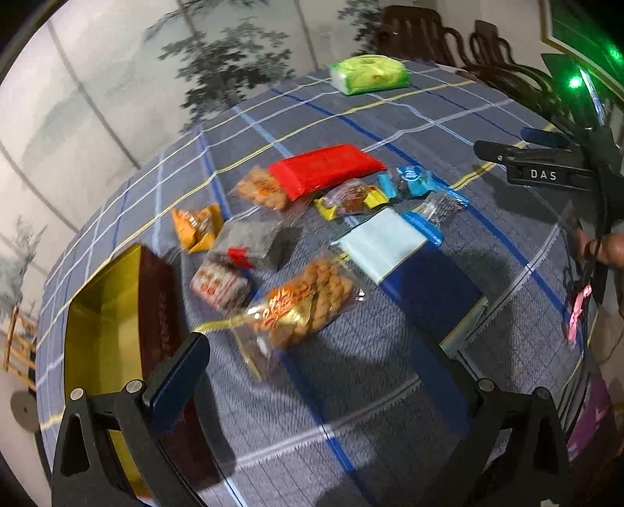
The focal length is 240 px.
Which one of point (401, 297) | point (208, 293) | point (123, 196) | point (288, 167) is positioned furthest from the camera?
point (123, 196)

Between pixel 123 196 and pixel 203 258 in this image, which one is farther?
pixel 123 196

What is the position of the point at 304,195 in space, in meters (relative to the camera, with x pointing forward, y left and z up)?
(0.215, 0.006, 0.064)

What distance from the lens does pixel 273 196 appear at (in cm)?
23.0

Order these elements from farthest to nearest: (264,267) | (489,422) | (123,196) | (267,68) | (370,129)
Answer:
(267,68), (123,196), (370,129), (264,267), (489,422)

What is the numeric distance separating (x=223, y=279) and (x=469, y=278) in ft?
0.642

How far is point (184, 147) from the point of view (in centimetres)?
42.1

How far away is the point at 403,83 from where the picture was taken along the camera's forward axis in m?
0.340

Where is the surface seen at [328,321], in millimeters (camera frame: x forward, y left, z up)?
(166, -12, -39)

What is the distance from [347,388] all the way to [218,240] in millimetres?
161

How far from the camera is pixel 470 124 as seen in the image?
25.7 cm

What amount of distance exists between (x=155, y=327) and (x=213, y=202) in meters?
0.172

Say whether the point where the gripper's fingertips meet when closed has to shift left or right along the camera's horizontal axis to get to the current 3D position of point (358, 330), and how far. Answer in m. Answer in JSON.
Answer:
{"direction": "right", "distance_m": 0.034}

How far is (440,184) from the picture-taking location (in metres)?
0.193

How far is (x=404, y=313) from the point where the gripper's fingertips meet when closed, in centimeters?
6.7

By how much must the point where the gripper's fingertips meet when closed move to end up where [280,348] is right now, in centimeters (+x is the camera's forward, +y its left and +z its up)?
(3.1, 2.1, -2.3)

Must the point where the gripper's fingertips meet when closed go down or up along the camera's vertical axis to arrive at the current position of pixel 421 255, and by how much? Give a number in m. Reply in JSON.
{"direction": "up", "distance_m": 0.042}

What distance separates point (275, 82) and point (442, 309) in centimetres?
117.4

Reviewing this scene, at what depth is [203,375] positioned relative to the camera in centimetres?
16.9

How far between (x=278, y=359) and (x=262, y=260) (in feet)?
0.257

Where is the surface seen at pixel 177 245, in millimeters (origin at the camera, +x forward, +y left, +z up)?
(254, 157, 24)

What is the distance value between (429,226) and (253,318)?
156mm

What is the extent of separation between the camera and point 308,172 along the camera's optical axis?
223mm

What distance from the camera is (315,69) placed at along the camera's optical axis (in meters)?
0.917

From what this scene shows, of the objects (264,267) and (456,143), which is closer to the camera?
(264,267)

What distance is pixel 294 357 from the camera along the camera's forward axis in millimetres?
163

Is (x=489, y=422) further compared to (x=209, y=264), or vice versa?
(x=209, y=264)
